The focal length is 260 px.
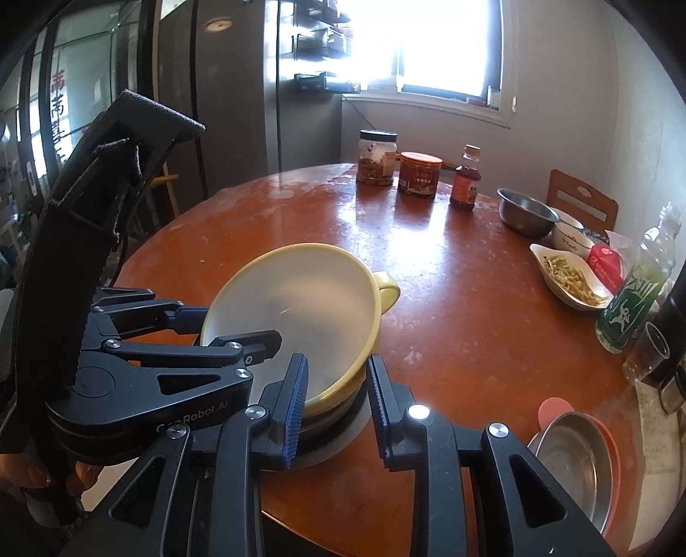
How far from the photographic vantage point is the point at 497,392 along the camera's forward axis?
0.202 m

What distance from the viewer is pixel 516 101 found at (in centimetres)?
81.3

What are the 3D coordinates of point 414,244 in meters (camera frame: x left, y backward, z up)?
(-0.120, -0.399, 0.077)

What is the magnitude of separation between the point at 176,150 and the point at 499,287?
5.338ft

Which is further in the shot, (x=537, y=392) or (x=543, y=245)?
(x=543, y=245)

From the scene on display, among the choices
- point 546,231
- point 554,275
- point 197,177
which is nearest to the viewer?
point 554,275

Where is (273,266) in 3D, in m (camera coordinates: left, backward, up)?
(0.045, -0.181, 0.019)

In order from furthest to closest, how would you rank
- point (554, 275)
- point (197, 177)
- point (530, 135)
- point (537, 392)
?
point (197, 177), point (530, 135), point (554, 275), point (537, 392)

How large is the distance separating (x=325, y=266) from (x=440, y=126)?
54.03 inches

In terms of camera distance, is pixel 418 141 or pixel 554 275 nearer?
pixel 554 275

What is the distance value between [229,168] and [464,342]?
1.184 meters

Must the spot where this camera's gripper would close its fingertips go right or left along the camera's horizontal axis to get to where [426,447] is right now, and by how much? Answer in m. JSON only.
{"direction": "right", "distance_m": 0.023}

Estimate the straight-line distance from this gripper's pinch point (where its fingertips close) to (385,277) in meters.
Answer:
0.066

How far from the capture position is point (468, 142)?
1.085 metres

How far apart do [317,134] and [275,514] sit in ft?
4.520

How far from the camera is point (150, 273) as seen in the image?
0.327m

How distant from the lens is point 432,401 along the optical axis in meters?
0.201

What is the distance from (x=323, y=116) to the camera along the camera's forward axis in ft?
3.668

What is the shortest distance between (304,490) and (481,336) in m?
0.229

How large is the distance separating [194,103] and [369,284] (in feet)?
4.517

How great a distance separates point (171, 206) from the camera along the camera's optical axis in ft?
4.379

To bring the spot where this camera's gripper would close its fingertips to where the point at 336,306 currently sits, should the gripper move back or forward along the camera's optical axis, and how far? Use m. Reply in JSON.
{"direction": "forward", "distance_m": 0.037}

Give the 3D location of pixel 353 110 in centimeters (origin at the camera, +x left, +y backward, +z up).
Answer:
(-8.1, -123.1, 102.9)

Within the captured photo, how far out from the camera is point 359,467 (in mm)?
160

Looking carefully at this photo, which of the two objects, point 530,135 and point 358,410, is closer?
point 358,410

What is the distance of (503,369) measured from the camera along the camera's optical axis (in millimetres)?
221

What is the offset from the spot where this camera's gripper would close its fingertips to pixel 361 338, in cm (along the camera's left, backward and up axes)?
(-1.1, -1.5, 1.2)
